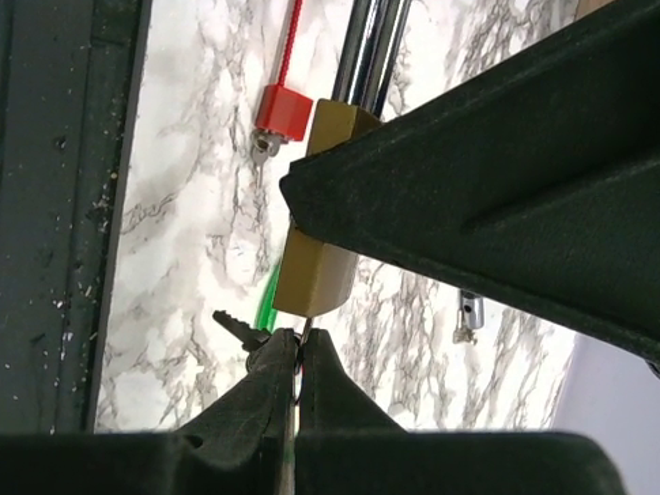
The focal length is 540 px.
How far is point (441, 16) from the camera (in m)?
0.455
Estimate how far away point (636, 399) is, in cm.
76.0
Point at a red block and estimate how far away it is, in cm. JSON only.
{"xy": [285, 109], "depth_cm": 36.5}
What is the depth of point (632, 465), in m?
0.761
